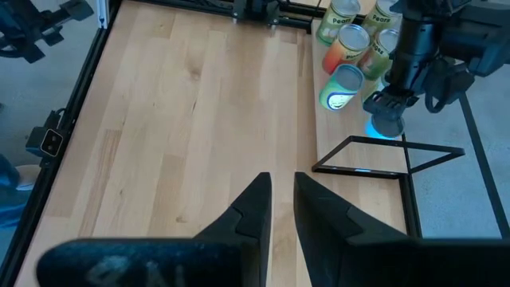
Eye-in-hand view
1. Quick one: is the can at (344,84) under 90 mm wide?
Yes.
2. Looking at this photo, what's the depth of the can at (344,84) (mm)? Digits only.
511
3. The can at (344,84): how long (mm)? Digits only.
102
